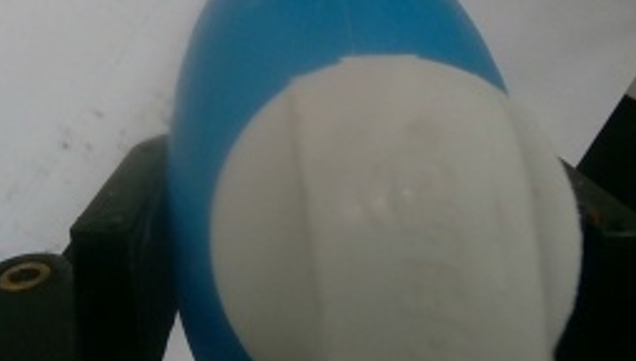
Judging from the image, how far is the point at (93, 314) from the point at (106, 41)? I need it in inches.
around 13.4in
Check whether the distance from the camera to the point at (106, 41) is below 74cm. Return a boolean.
true
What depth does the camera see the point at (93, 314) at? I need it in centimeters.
around 7.4cm
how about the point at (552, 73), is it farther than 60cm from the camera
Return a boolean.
false
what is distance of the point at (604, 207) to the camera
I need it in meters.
around 0.082m
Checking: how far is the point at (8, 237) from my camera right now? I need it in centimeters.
around 36.5cm
